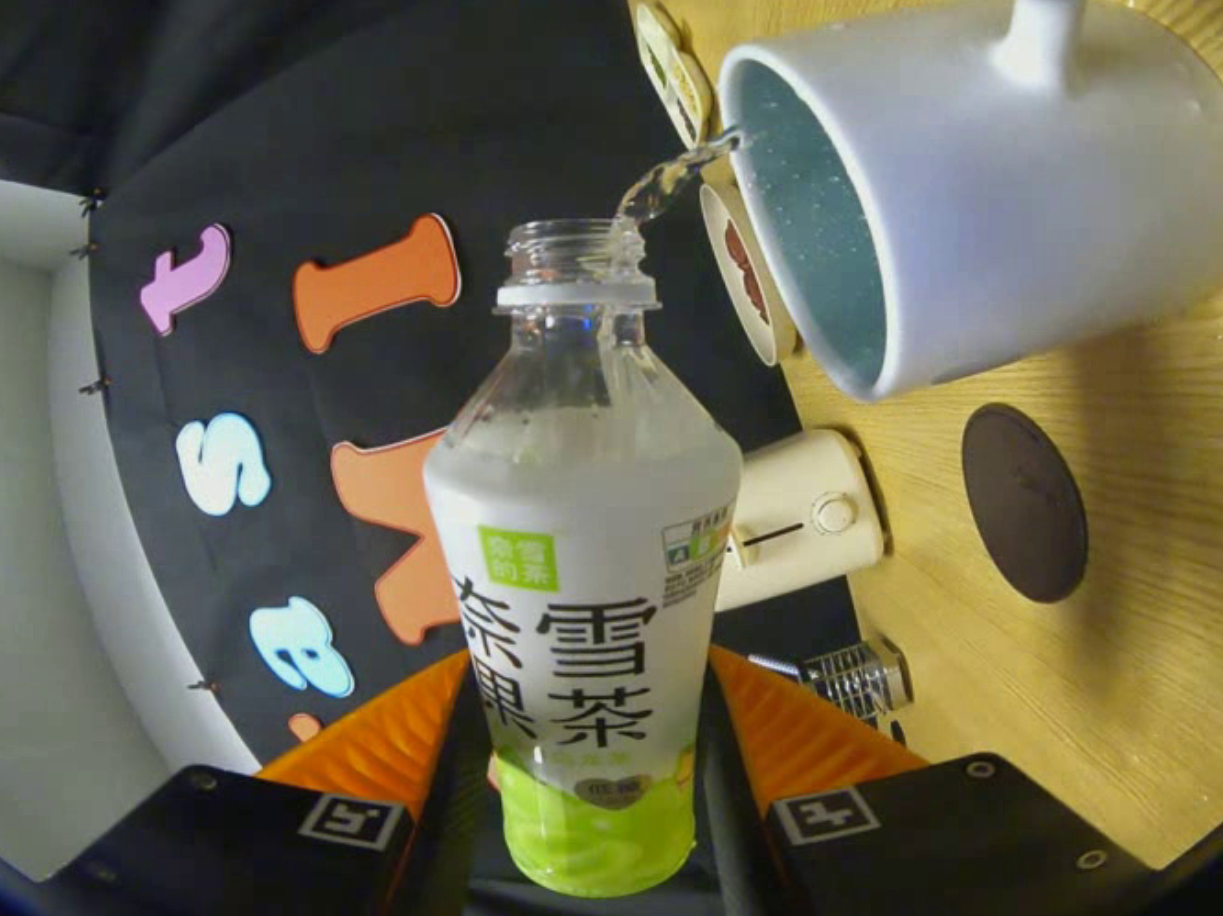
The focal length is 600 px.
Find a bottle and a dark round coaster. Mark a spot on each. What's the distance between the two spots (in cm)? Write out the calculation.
Bottle: at (581, 472), depth: about 8.9 cm
Dark round coaster: at (1012, 469), depth: about 19.9 cm
Difference across the image: about 17.3 cm
Depth difference = 19.9 - 8.9 = 11.0 cm
Straight-line distance = sqrt(difference across the image^2 + depth difference^2) = sqrt(17.3^2 + 11.0^2) = 20.5 cm
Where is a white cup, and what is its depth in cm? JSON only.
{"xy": [996, 147], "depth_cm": 6.8}
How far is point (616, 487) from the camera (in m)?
0.088
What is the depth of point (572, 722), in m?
0.101
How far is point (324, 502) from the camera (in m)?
0.823
